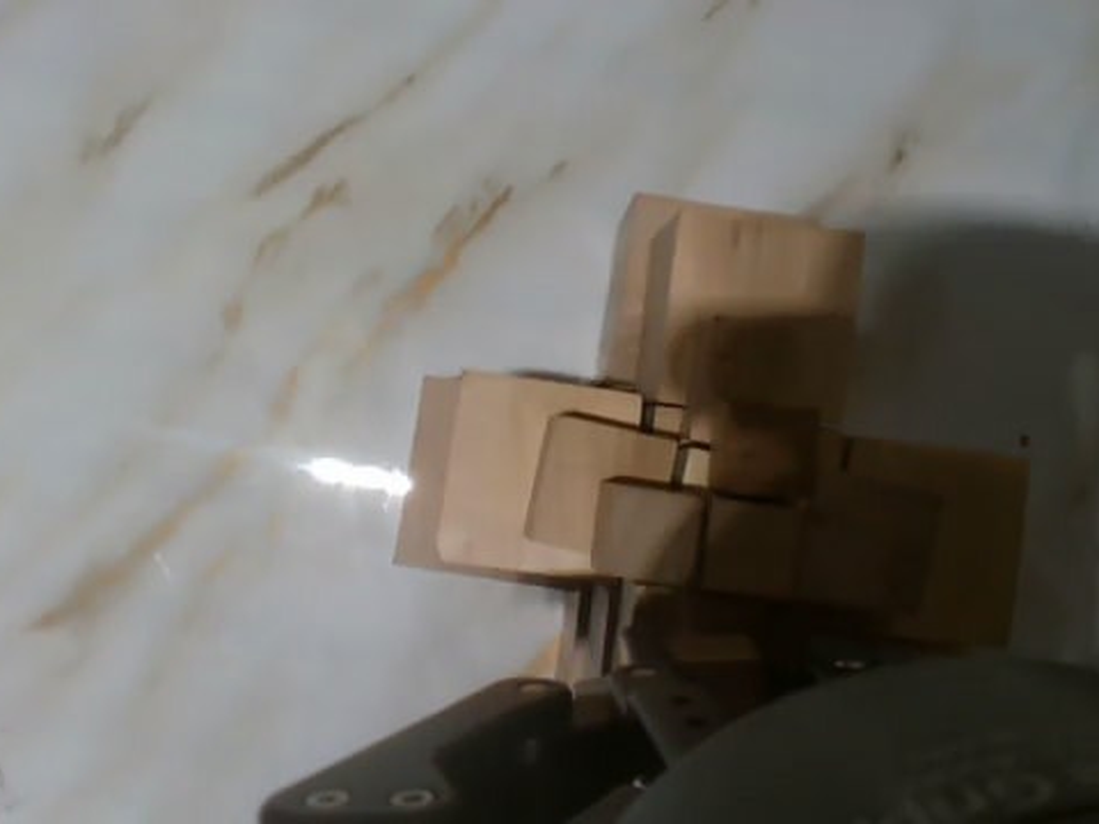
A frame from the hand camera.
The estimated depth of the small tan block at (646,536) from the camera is twenty-two centimetres.
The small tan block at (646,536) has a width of two centimetres.
